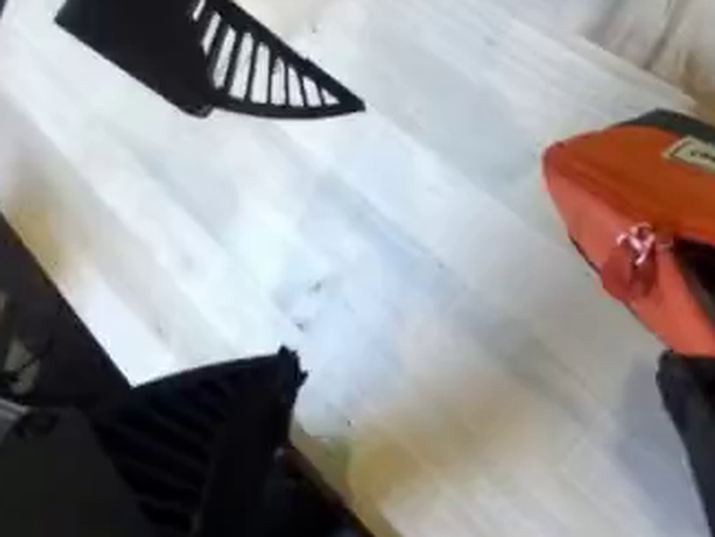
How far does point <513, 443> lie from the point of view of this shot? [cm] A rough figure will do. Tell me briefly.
Point <513, 443> appears at a camera distance of 40cm.

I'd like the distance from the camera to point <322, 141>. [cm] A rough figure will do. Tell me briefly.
Point <322, 141> is at a depth of 51cm.

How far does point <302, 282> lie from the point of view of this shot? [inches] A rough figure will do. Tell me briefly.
Point <302, 282> has a depth from the camera of 20in.

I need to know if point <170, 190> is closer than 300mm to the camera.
nope

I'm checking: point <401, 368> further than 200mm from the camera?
yep

